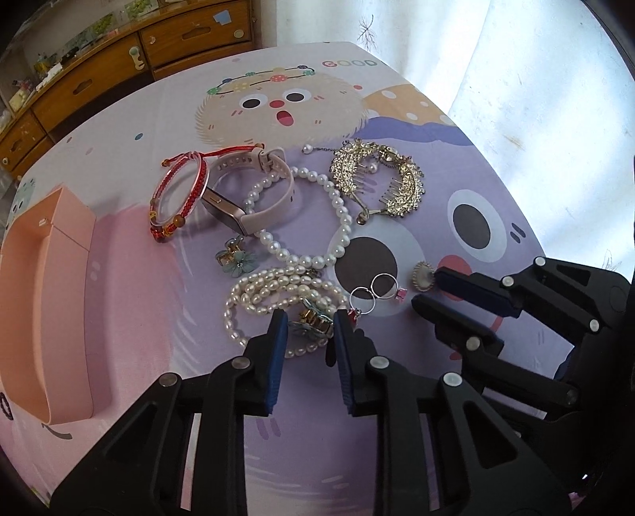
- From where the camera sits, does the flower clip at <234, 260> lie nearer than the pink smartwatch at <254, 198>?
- Yes.
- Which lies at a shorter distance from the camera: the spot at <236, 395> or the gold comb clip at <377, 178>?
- The spot at <236, 395>, it seems.
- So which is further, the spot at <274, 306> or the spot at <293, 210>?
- The spot at <293, 210> is the more distant one.
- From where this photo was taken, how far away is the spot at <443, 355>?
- Approximately 0.128 meters.
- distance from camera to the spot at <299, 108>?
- It's about 0.209 meters away.
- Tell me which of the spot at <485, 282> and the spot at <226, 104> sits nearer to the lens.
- It looks like the spot at <485, 282> is nearer.
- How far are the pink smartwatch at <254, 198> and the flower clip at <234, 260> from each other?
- They're about 0.050 meters apart.
